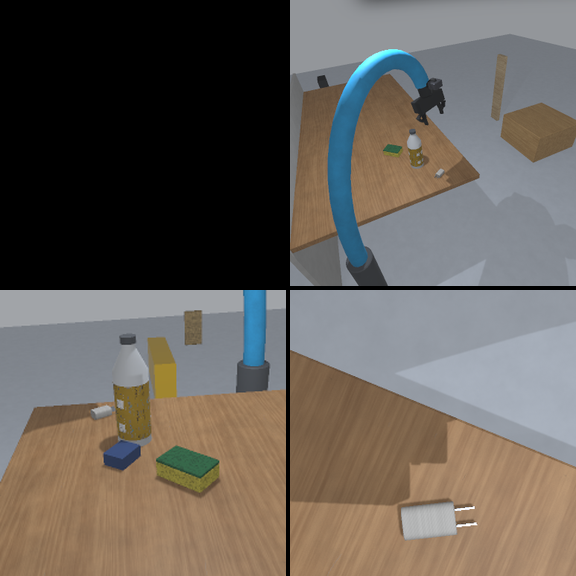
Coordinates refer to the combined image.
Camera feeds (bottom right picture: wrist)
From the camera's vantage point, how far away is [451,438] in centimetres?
46.2

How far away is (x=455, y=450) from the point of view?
1.511ft

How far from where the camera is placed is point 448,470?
1.506ft

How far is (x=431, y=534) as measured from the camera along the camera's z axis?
1.429 feet

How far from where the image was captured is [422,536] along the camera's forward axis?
0.436 m

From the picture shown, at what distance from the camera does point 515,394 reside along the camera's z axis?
1.128 metres

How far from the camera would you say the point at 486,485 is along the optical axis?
17.99 inches

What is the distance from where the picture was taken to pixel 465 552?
17.80 inches
